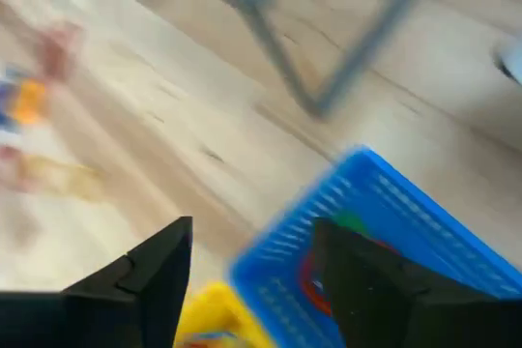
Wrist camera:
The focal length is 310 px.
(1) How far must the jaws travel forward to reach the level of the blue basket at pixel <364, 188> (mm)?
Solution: Approx. 101 mm.
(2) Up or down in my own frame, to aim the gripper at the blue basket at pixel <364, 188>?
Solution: It's down in the gripper's frame.
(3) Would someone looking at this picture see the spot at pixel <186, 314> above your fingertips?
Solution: No.
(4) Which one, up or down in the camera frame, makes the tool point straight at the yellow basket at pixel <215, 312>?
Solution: Direction: down.
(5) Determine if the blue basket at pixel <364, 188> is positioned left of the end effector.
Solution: no
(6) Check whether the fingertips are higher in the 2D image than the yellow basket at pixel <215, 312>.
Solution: Yes.
